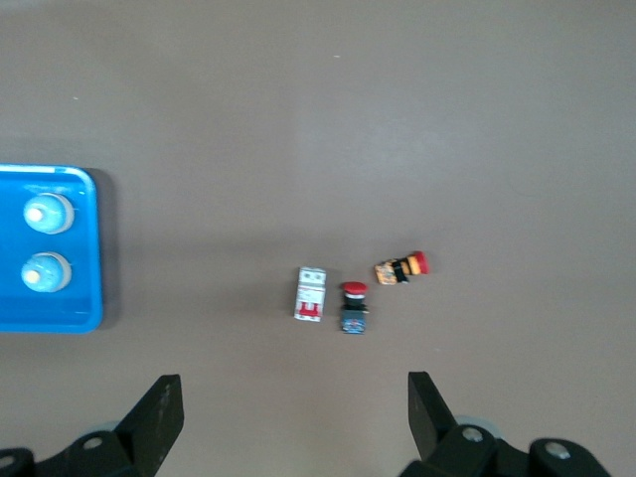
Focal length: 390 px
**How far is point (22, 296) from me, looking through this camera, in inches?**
24.8 inches from the camera.

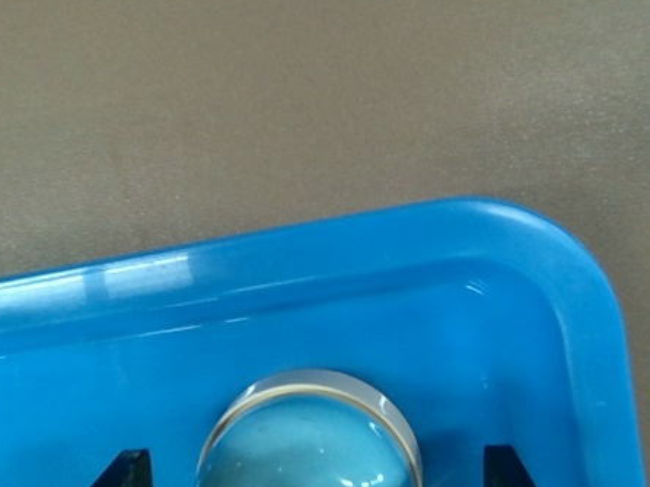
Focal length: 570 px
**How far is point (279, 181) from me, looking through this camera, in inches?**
6.4 inches from the camera.

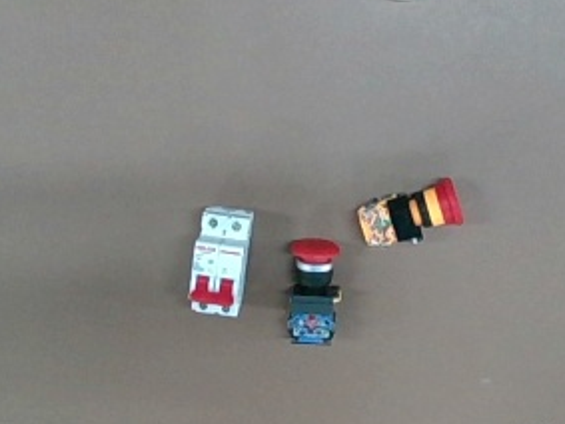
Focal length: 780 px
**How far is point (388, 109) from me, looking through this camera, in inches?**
23.6 inches from the camera.

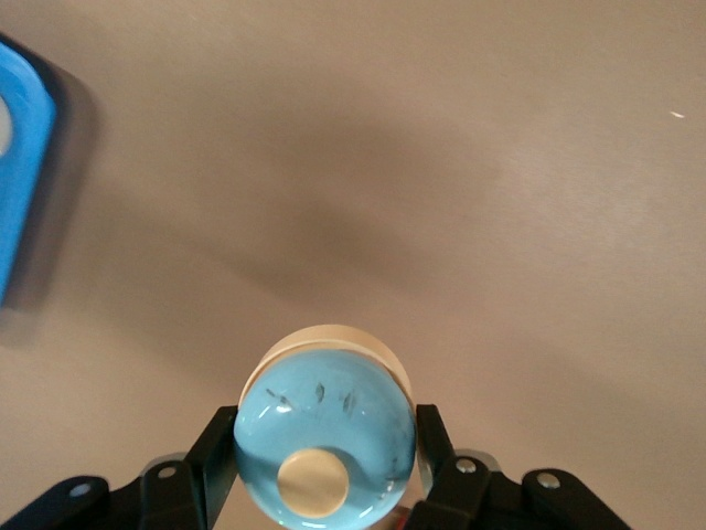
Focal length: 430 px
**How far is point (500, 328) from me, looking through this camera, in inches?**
12.0 inches from the camera.

